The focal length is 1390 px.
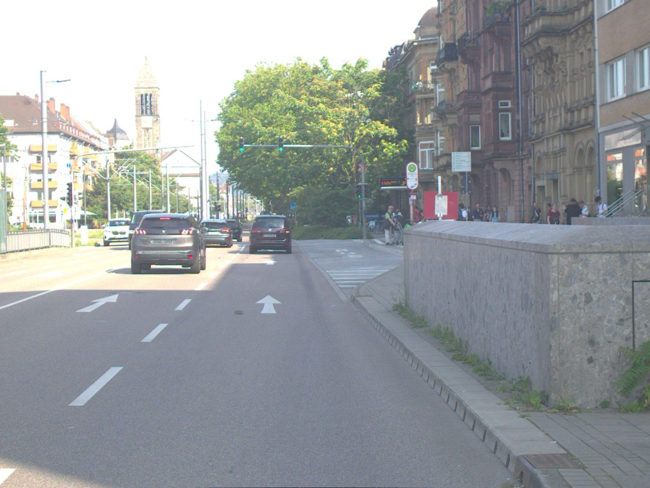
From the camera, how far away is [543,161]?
231 feet

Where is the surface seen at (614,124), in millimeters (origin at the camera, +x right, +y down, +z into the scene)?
(11509, -4711, 55424)

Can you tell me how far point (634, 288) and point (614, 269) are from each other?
20cm

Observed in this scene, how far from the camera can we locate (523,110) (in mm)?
73737

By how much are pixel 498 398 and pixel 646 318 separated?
55.3 inches

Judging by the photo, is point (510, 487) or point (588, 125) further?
point (588, 125)

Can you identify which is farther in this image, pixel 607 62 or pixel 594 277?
pixel 607 62

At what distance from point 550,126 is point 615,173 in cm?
1326

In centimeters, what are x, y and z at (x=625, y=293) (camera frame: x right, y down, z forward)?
(217, 35, 1010)

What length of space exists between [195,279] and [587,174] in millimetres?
30993

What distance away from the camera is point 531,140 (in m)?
72.7

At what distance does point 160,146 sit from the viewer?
260 ft

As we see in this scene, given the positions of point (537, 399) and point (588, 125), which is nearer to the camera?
point (537, 399)

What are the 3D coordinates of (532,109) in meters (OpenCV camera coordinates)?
(10.79, -6.94, 72.59)

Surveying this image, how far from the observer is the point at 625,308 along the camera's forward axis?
1009 cm

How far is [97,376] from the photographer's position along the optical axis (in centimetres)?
1362

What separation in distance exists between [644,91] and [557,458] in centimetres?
4428

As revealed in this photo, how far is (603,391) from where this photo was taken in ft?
33.1

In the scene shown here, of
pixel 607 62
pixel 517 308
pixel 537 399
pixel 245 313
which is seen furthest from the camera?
pixel 607 62

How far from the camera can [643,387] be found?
9.95 m

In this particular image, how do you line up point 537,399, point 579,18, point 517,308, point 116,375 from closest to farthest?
point 537,399
point 517,308
point 116,375
point 579,18

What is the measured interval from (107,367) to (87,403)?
9.64ft

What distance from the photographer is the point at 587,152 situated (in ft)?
198
